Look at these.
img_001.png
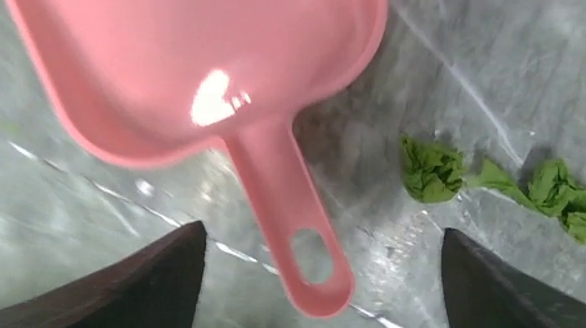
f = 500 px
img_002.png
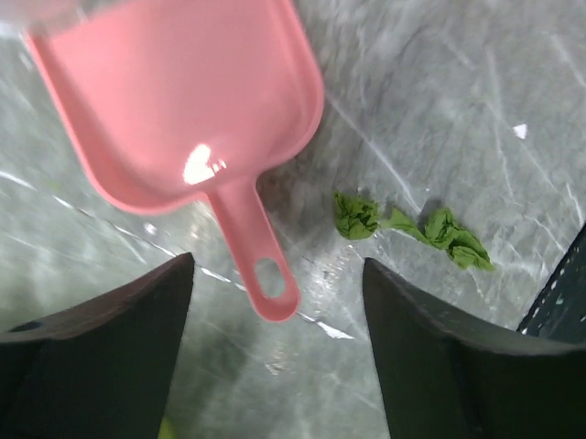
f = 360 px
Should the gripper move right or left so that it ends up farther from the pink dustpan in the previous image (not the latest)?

right

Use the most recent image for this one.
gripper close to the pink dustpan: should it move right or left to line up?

left

